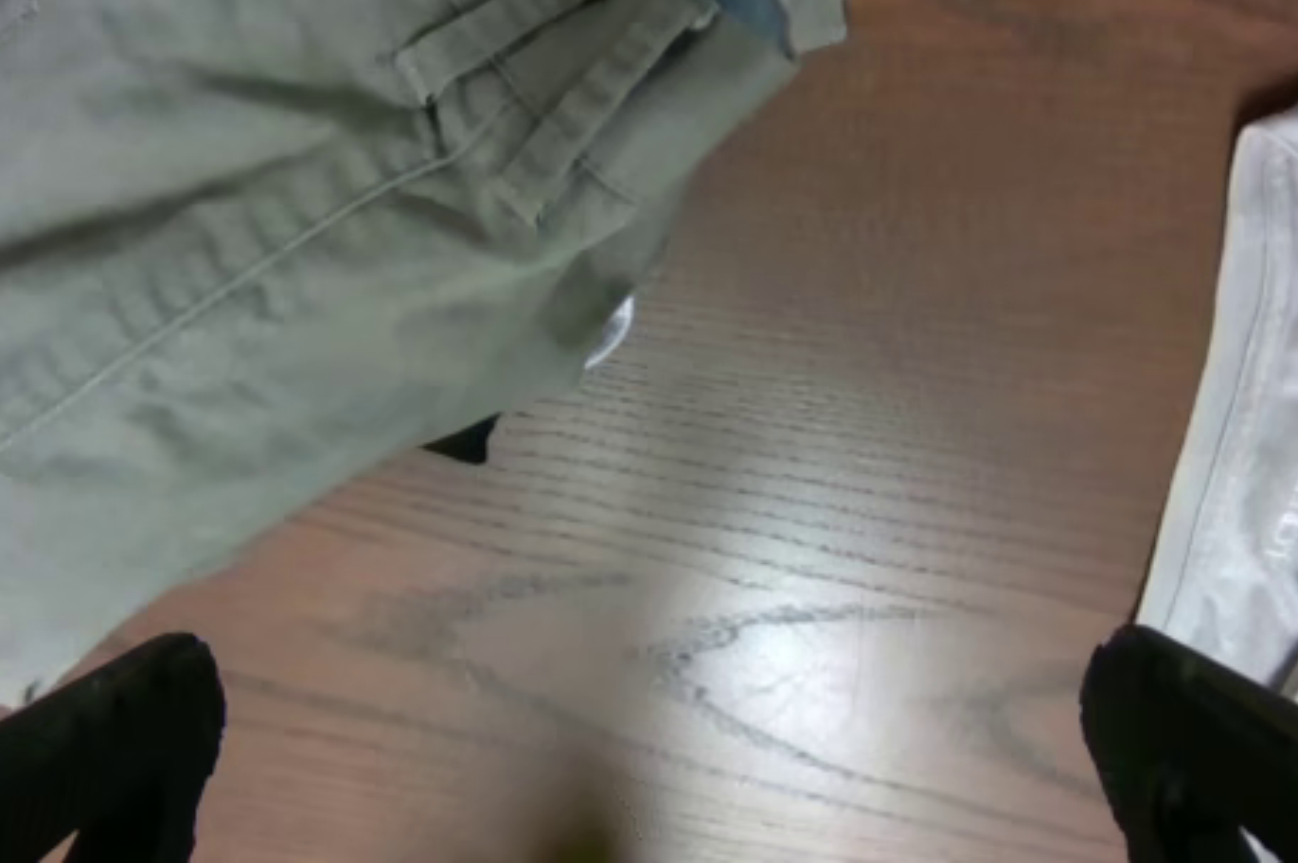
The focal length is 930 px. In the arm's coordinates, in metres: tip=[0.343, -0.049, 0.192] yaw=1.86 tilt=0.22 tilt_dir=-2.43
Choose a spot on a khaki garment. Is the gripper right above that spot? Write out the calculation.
Khaki garment: at (234, 120)
Spot straight below the gripper: (711, 299)
Offset right in the image ≈ -0.085 m
Offset up in the image ≈ 0.055 m
Image right, in the arm's axes = (cos(yaw), sin(yaw)) = (cos(1.86), sin(1.86)) = (-0.285, 0.958)
Image up, in the arm's axes = (-sin(yaw), cos(yaw)) = (-0.958, -0.285)
Move = offset right × image right + offset up × image up = -0.085 × (-0.285, 0.958) + 0.055 × (-0.958, -0.285) = (-0.028, -0.097) m
New position = tip + move = (0.343, -0.049) + (-0.028, -0.097) = (0.315, -0.146) m
Distance to move = √((-0.028)² + (-0.097)²) = 0.101 m
Lined up (within 0.02 m)? 0.101 ≥ 0.02, so no
